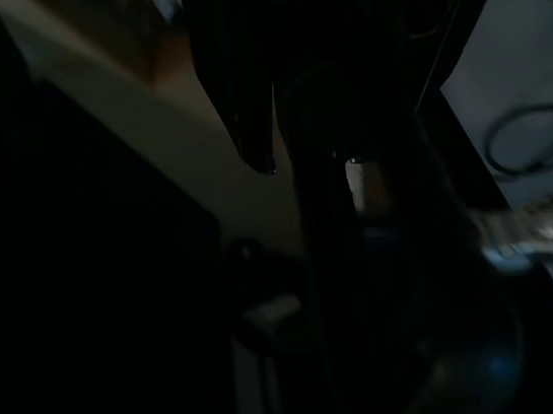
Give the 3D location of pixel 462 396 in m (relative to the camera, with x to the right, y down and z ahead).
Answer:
(0.032, 0.032, 0.068)

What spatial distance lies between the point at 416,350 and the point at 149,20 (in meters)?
0.912

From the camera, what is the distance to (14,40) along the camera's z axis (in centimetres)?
87.5

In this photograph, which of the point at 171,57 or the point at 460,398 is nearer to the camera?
the point at 460,398

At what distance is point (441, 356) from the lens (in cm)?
6.9

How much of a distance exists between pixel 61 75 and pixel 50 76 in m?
0.025

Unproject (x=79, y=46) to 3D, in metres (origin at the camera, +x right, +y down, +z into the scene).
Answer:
(-0.428, -0.349, 0.873)

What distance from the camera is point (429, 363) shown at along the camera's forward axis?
7.0 centimetres

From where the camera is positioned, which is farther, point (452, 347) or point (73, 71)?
point (73, 71)

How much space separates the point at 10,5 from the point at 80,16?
0.162m

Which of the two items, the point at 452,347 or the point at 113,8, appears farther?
the point at 113,8

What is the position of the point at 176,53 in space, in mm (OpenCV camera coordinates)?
(-214, -327, 860)

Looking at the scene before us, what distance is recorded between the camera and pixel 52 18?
0.797 m

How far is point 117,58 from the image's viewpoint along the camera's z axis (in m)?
0.838

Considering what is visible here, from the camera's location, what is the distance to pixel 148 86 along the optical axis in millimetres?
862

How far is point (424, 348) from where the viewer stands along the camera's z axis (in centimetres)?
7.2

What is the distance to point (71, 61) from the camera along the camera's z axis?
938 millimetres

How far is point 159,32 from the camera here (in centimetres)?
86.0
